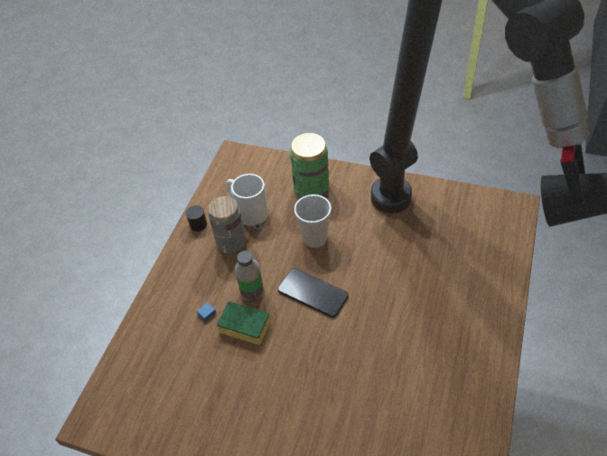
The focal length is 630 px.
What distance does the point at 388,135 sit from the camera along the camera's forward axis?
1.34m

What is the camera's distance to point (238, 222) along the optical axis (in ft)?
4.54

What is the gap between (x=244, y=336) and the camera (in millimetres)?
1288

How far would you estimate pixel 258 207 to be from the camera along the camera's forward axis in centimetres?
146.2

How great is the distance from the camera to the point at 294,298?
135.7 cm

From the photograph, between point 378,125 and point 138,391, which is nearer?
point 138,391

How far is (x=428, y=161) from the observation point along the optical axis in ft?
8.03

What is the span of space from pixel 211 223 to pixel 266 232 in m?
0.16

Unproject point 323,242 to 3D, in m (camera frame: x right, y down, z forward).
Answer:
(0.046, 0.032, 1.444)

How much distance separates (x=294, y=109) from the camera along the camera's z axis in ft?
8.85

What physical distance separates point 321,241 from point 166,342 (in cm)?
40.4

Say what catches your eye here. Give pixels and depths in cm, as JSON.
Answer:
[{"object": "jar", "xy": [310, 165], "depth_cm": 144.1}, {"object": "cup", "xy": [312, 213], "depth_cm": 144.6}, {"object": "mug", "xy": [250, 205], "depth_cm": 144.7}]

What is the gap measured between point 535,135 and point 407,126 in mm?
1397

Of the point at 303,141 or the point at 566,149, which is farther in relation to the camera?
the point at 303,141

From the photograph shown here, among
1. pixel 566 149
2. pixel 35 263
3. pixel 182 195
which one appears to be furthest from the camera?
pixel 182 195

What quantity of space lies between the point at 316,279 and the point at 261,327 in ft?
0.57

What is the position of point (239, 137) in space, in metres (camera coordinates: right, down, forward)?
(-0.263, -0.374, 2.606)

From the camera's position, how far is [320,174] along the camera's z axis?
147.4 cm
